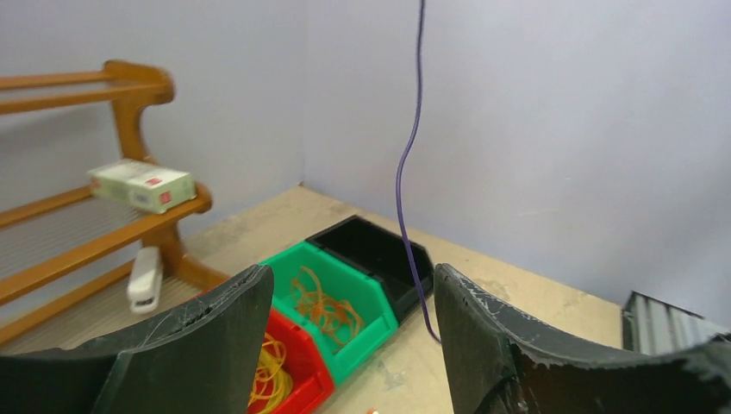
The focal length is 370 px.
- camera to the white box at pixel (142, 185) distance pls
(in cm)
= 41.0
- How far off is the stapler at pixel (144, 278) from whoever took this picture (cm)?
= 47.7
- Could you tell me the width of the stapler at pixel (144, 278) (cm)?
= 3.9
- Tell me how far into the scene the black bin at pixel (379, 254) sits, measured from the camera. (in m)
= 0.618
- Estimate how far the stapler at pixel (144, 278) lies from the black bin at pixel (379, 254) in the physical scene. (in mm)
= 340
